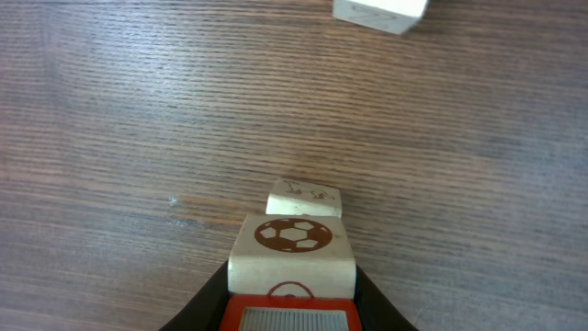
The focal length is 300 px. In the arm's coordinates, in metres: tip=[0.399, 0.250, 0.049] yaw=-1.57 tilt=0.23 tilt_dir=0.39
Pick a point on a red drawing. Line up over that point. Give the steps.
Red drawing: at (287, 234)
Where the gripper would land: (290, 274)
Error right in the image ≈ -0.001 m
Error up in the image ≈ 0.016 m
Image right, in the arm's axes = (cos(yaw), sin(yaw)) = (cos(-1.57), sin(-1.57)) = (0.001, -1.000)
Image up, in the arm's axes = (-sin(yaw), cos(yaw)) = (1.000, 0.001)
Move = error right · image right + error up · image up = -0.001 · (0.001, -1.000) + 0.016 · (1.000, 0.001) = (0.016, 0.001) m
Target = tip + move = (0.399, 0.250) + (0.016, 0.001) = (0.415, 0.251) m
Length of the move = √(0.016² + 0.001²) = 0.016 m
Lined up before the move (within 0.02 m)? 0.016 < 0.02, so yes
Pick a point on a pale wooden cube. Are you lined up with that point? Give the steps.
Pale wooden cube: at (290, 258)
Where the gripper would land: (290, 274)
Error right in the image ≈ 0.002 m
Error up in the image ≈ 0.016 m
Image right, in the arm's axes = (cos(yaw), sin(yaw)) = (cos(-1.57), sin(-1.57)) = (0.001, -1.000)
Image up, in the arm's axes = (-sin(yaw), cos(yaw)) = (1.000, 0.001)
Move = error right · image right + error up · image up = 0.002 · (0.001, -1.000) + 0.016 · (1.000, 0.001) = (0.016, -0.002) m
Target = tip + move = (0.399, 0.250) + (0.016, -0.002) = (0.415, 0.248) m
Length of the move = √(0.016² + (-0.002)²) = 0.016 m
Lined up (within 0.02 m)? 0.016 < 0.02, so yes
